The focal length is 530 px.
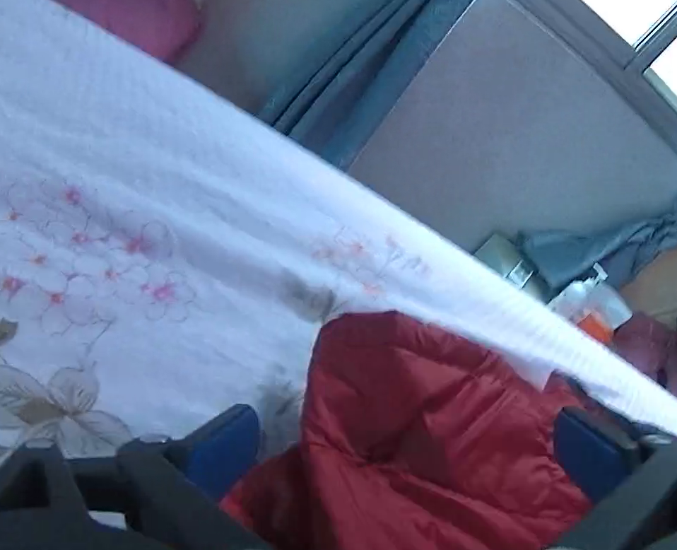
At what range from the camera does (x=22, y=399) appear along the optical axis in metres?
0.135

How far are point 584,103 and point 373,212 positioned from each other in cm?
98.3

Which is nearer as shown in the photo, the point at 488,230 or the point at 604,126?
the point at 604,126

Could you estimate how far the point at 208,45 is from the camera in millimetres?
1069

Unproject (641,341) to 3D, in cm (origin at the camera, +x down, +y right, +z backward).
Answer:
(18.3, 83.3, -127.7)

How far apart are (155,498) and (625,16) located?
127.1 cm

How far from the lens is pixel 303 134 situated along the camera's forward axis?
1.030m

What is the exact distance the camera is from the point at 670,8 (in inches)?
35.97

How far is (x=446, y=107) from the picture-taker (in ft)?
3.684

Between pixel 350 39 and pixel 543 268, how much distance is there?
0.717 metres

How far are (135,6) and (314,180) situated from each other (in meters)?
0.785

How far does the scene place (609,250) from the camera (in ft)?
3.855

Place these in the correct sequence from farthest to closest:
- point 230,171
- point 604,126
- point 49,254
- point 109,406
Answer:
point 604,126 > point 230,171 > point 49,254 > point 109,406

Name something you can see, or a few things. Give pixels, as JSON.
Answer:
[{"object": "puffy red jacket", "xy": [422, 430]}]

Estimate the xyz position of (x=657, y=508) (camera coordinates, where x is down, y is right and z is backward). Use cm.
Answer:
(3.7, 4.9, -6.6)

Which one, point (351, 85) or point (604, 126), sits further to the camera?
point (604, 126)

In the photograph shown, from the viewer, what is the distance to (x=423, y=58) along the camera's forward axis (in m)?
0.911

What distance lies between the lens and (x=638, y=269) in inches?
46.53
